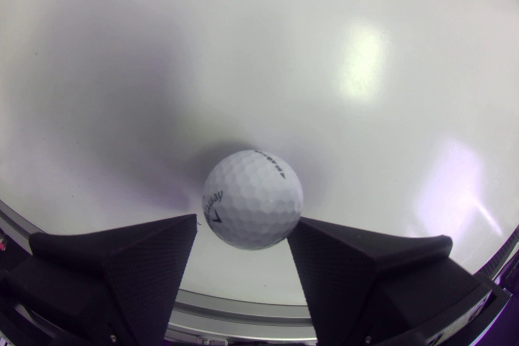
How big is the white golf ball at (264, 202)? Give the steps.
True span ≈ 4.8 cm
Endpoints: (203, 192), (301, 208)
Span in the image = √((301 - 203)² + (208 - 192)²) = 99 px
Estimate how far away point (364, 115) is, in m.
0.094
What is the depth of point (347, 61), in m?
0.084
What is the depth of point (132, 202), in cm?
12.9
